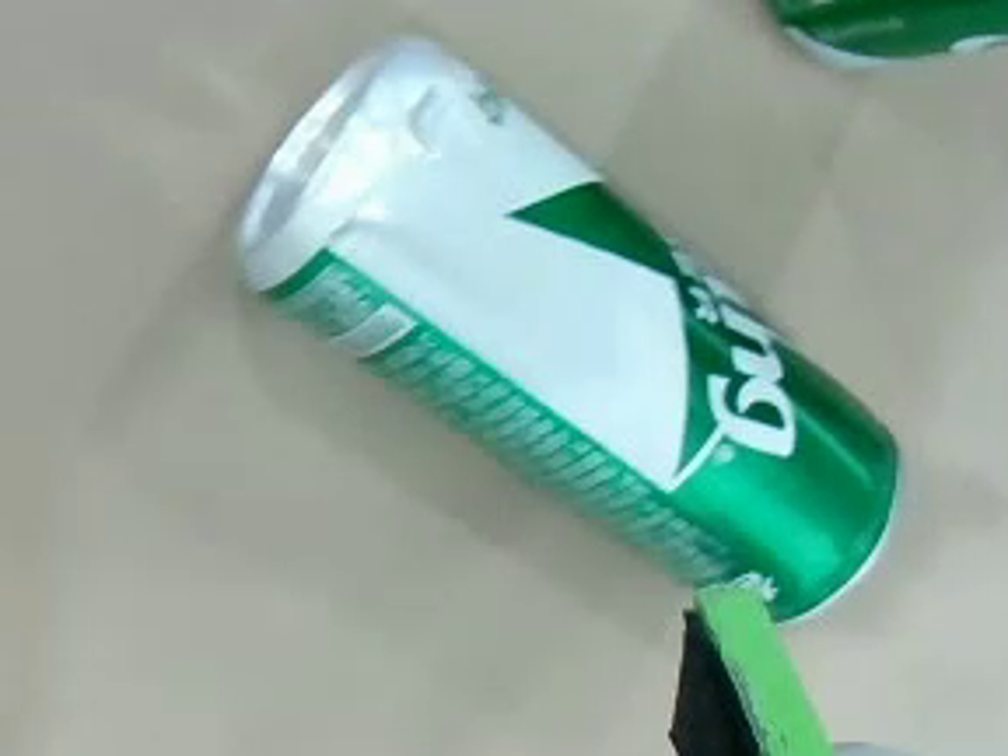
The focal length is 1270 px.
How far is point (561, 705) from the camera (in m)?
0.26
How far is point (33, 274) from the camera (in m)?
0.22
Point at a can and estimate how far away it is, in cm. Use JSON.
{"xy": [425, 229], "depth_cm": 19.8}
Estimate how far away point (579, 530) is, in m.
0.26
